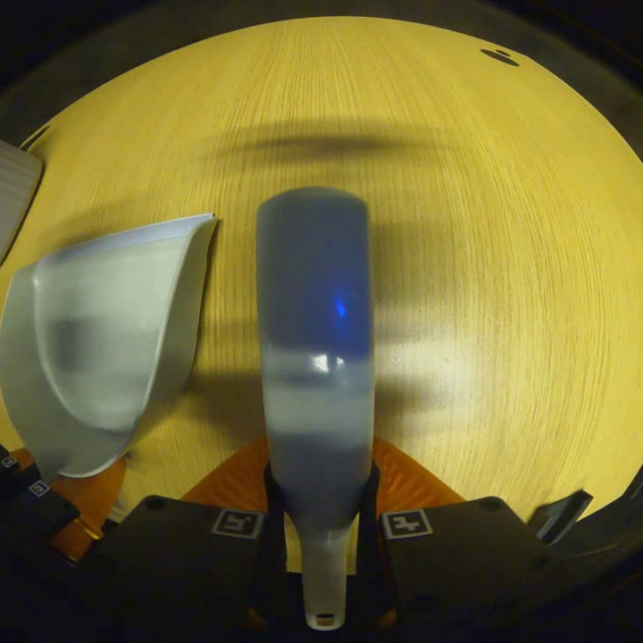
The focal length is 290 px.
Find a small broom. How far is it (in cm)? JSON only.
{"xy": [316, 339], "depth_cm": 7.9}
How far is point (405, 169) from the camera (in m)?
0.13
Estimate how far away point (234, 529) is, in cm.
6.0
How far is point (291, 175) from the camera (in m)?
0.14
